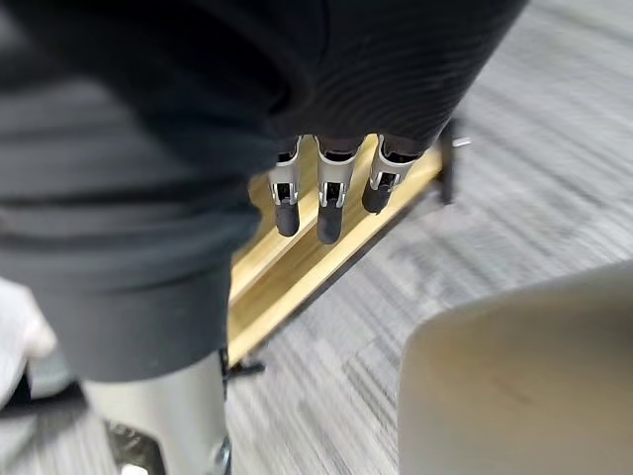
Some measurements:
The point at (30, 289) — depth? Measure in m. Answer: 0.047 m
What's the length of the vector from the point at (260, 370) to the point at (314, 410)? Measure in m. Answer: 0.132 m
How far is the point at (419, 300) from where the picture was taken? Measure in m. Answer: 0.550 m
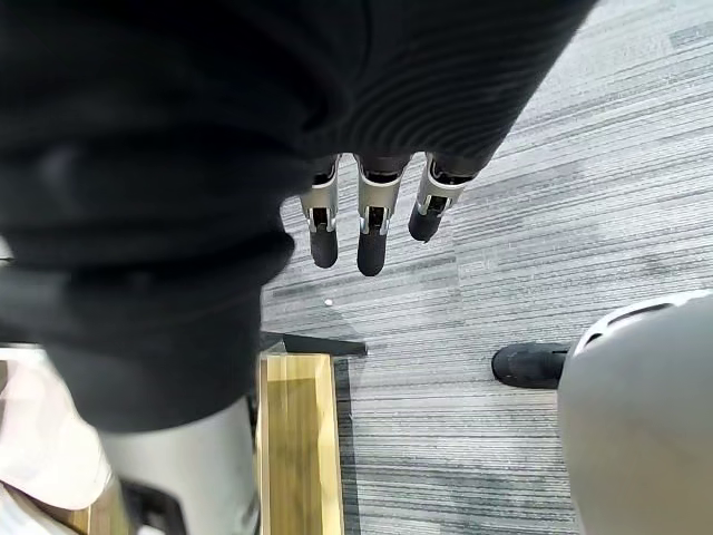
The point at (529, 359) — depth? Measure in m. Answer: 0.485 m
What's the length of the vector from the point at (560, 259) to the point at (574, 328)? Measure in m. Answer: 0.103 m
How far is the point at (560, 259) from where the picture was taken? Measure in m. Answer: 0.505 m
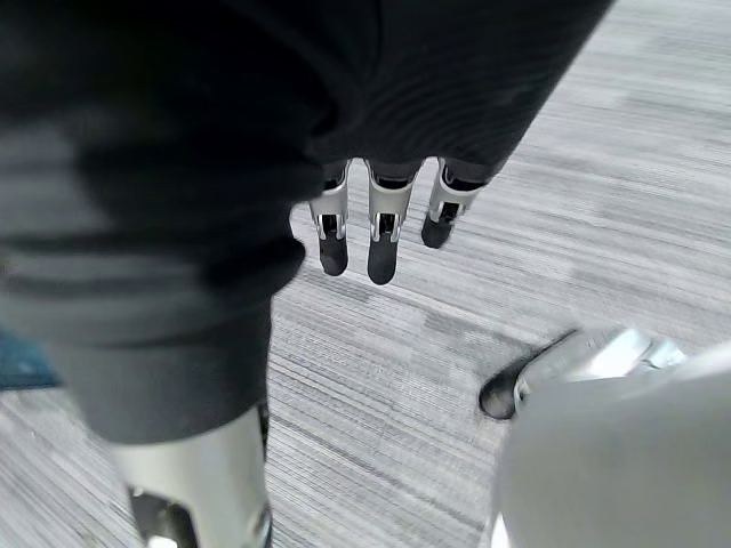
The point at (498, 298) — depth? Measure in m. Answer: 0.541 m
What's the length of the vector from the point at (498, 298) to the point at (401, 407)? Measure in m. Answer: 0.229 m
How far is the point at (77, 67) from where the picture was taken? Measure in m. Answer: 0.038 m
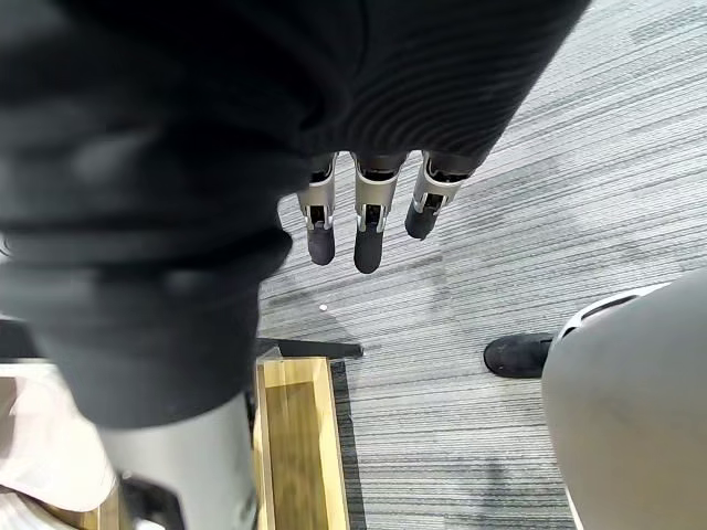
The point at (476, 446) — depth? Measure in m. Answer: 0.523 m
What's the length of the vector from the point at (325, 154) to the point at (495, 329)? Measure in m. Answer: 0.532 m
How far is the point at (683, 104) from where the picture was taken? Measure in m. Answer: 0.461 m
